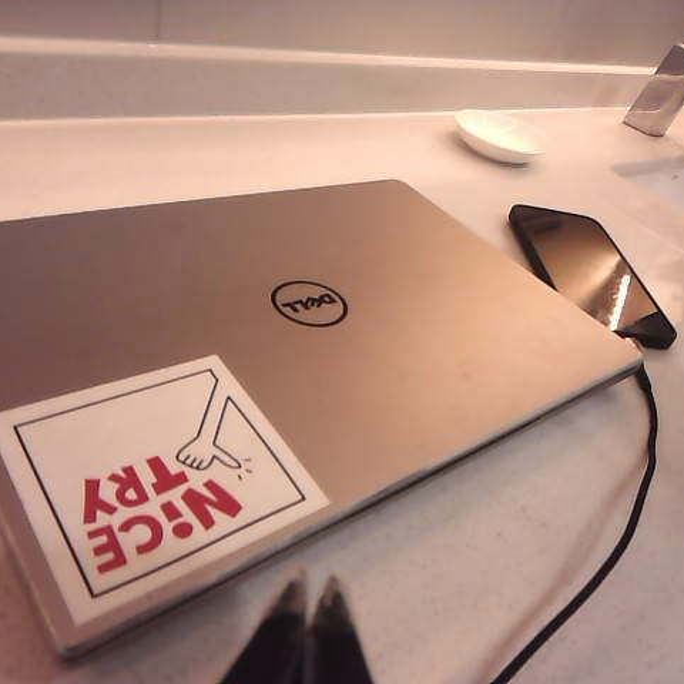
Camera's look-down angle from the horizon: 37°
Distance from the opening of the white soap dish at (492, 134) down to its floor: 1.4 cm
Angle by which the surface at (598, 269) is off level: 0°
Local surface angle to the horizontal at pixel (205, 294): 0°
